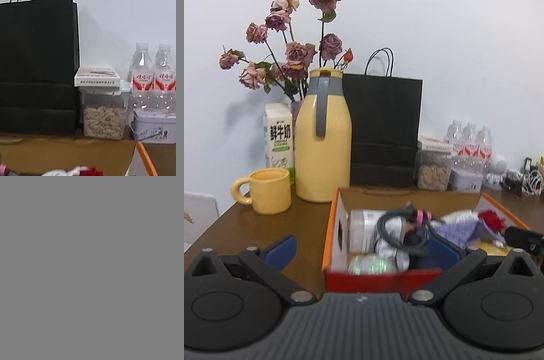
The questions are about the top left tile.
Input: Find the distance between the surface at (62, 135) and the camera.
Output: approximately 0.583 metres
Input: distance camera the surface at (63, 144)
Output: approximately 0.376 metres
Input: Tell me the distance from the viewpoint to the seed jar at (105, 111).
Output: approximately 0.559 metres
